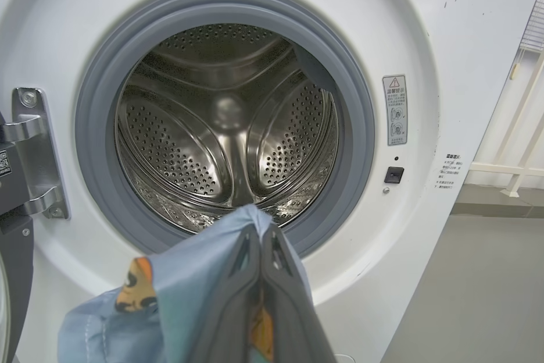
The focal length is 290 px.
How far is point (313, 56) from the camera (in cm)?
29.9
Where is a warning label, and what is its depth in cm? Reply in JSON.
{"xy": [394, 82], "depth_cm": 31.6}
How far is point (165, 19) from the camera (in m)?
0.26
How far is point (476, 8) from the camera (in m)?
0.27
